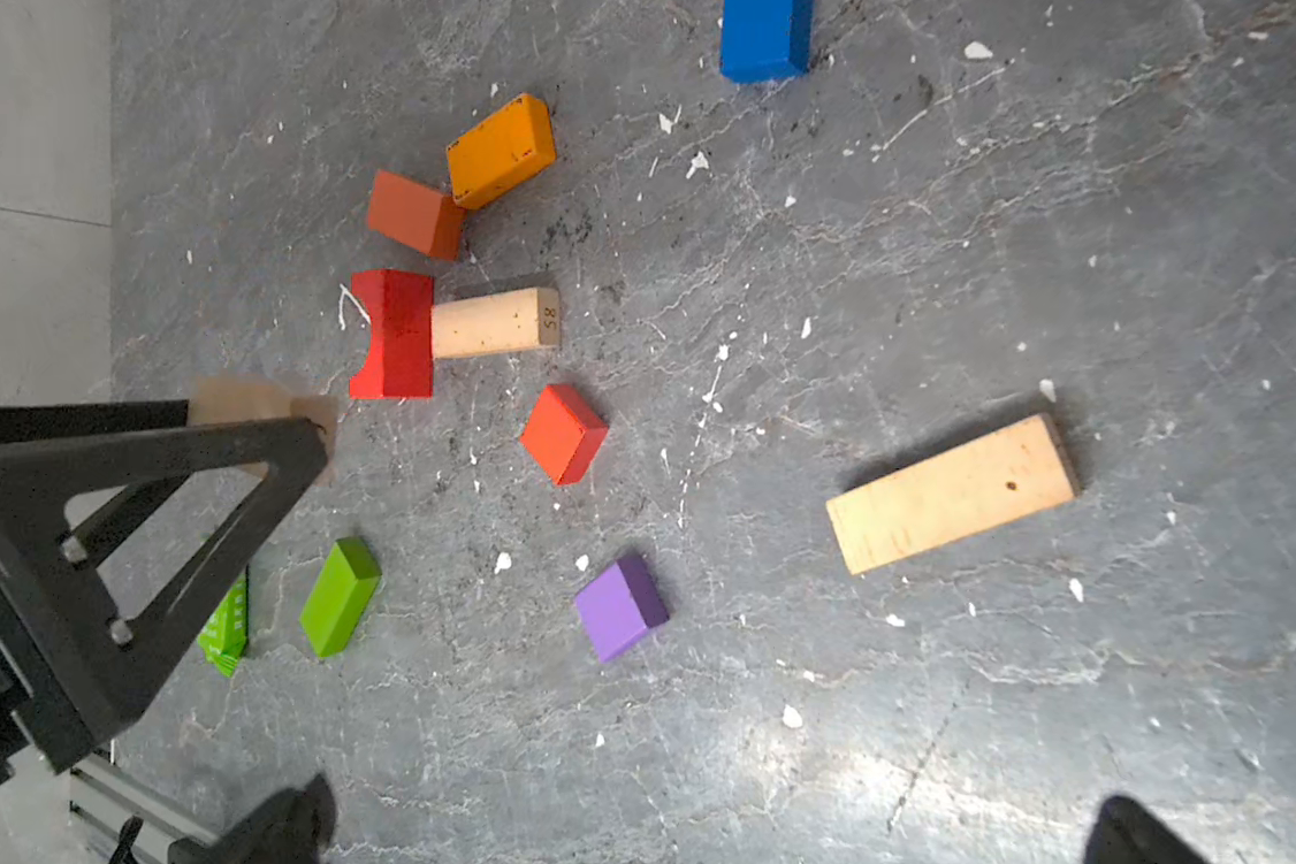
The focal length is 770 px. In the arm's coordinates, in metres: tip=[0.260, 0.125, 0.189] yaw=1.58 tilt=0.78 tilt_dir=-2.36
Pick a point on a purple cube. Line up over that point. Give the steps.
Purple cube: pixel (618, 608)
Spot straight below the gripper: (1021, 589)
Gap right in the picture ~ -0.152 m
Gap up in the picture ~ -0.019 m
Picture right, in the arm's axes = (cos(yaw), sin(yaw)) = (cos(1.58), sin(1.58)) = (-0.009, 1.000)
Picture up, in the arm's axes = (-sin(yaw), cos(yaw)) = (-1.000, -0.009)
Move = gap right * picture right + gap up * picture up = -0.152 * (-0.009, 1.000) + (-0.019) * (-1.000, -0.009) = (0.020, -0.152) m
New position = tip + move = (0.260, 0.125) + (0.020, -0.152) = (0.280, -0.027) m
Distance to move = sqrt(0.020**2 + (-0.152)**2) = 0.153 m
Lined up before moving (within 0.02 m)? 0.153 >= 0.02, so no
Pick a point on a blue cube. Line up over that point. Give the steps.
Blue cube: pixel (764, 8)
Spot straight below the gripper: (1021, 589)
Gap right in the picture ~ -0.078 m
Gap up in the picture ~ 0.191 m
Picture right, in the arm's axes = (cos(yaw), sin(yaw)) = (cos(1.58), sin(1.58)) = (-0.009, 1.000)
Picture up, in the arm's axes = (-sin(yaw), cos(yaw)) = (-1.000, -0.009)
Move = gap right * picture right + gap up * picture up = -0.078 * (-0.009, 1.000) + 0.191 * (-1.000, -0.009) = (-0.190, -0.080) m
New position = tip + move = (0.260, 0.125) + (-0.190, -0.080) = (0.070, 0.045) m
Distance to move = sqrt((-0.190)**2 + (-0.080)**2) = 0.206 m
Lined up before moving (within 0.02 m)? 0.206 >= 0.02, so no
